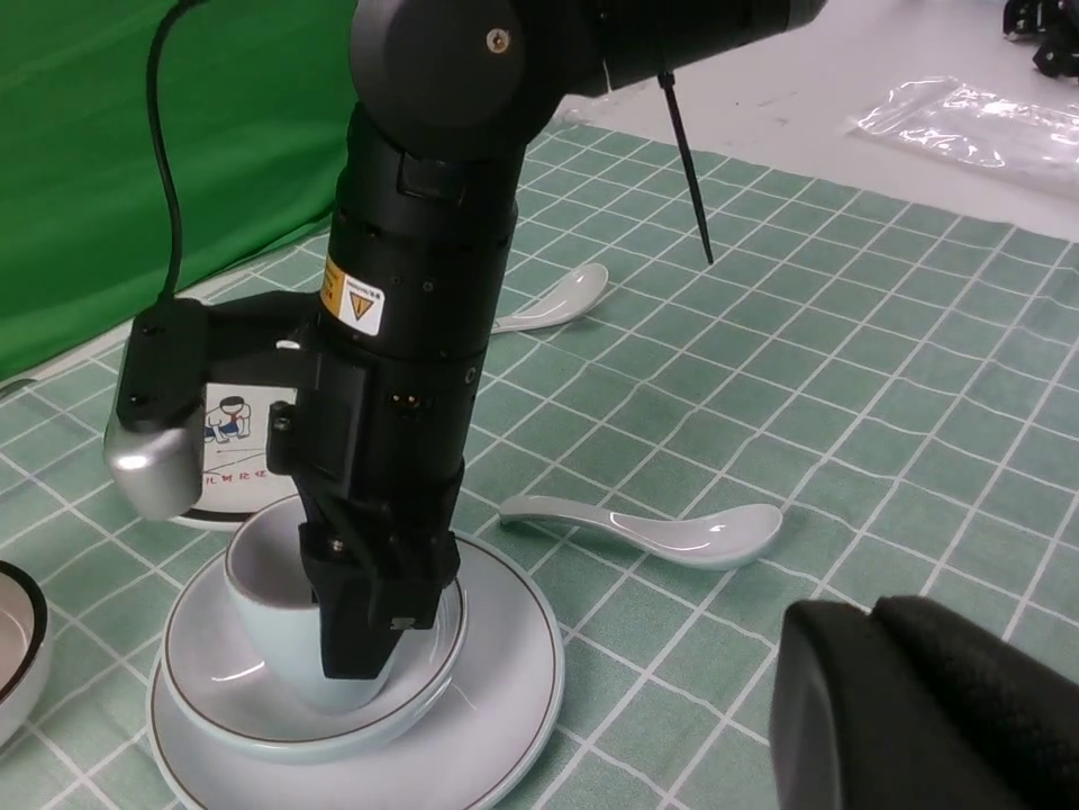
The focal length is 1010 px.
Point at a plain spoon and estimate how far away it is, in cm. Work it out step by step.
Location: (577, 290)
Edge pixels: (519, 330), (607, 272)
Size in the image = √((607 − 519)² + (330 − 272)²) = 105 px
True size ≈ 7.2 cm
Depth = focal length × true size / size in the image = 1010 × 7.2 / 105 = 69.3 cm
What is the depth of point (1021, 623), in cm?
47.3
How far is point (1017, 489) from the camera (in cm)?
54.7
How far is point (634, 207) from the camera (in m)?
0.845
